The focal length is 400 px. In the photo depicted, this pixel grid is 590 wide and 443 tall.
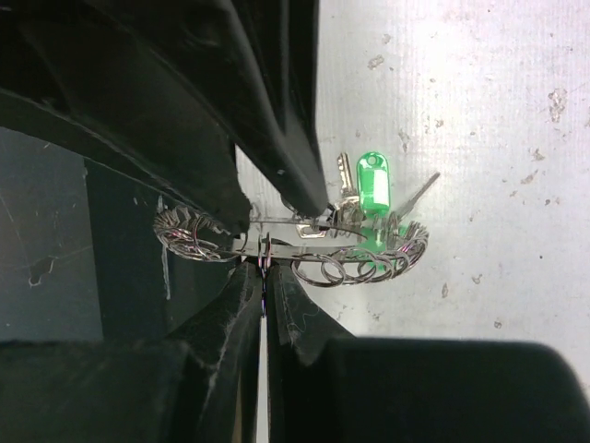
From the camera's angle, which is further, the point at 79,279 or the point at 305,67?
the point at 79,279

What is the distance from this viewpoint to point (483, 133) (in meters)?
0.28

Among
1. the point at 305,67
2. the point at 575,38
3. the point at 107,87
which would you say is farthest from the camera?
the point at 575,38

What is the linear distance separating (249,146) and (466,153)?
228mm

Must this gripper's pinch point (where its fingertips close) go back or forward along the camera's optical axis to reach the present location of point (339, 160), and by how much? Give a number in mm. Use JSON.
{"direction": "forward", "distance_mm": 153}

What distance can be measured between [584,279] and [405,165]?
14.6cm

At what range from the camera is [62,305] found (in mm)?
362

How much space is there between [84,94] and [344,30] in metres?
0.24

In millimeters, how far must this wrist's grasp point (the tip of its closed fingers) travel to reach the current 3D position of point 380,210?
168

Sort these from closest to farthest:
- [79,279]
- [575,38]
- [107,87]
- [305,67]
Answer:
[107,87]
[305,67]
[575,38]
[79,279]

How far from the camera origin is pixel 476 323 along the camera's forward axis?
0.30 metres

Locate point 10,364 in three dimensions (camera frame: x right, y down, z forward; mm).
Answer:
(-23, 12, 31)

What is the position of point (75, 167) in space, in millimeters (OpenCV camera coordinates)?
(-193, -47, 339)

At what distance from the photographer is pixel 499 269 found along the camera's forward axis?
0.30m

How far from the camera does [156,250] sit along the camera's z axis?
336 millimetres

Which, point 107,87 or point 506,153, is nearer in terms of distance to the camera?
point 107,87

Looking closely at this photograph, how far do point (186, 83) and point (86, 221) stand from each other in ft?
1.01

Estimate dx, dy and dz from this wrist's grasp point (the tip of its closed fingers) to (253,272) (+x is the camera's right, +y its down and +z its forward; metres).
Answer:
(-0.002, -0.001, -0.020)

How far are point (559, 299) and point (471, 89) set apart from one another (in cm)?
16.1

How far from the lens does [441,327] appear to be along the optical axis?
30.9 centimetres

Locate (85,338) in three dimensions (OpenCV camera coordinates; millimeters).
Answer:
(-197, 109, 363)

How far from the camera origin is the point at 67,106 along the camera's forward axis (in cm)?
8.5

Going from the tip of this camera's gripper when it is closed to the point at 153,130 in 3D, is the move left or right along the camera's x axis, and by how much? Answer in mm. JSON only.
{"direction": "left", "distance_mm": 25}

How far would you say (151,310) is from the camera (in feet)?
1.14

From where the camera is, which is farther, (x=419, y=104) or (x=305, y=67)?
(x=419, y=104)

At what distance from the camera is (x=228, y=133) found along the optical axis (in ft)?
0.33

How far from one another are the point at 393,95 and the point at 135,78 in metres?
0.23
